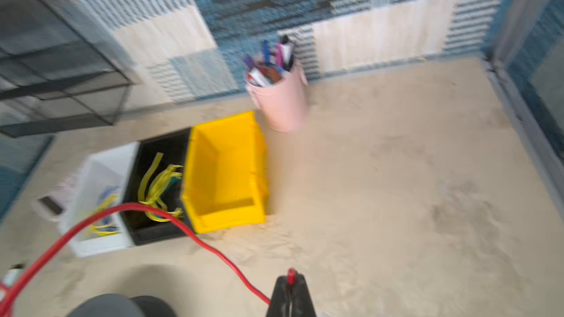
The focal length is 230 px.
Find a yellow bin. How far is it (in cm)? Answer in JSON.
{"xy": [226, 187], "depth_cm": 44.0}
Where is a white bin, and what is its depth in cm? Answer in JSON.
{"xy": [107, 166], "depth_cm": 48.9}
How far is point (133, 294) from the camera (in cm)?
38.9
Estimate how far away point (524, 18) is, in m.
0.391
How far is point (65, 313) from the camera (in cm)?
40.7
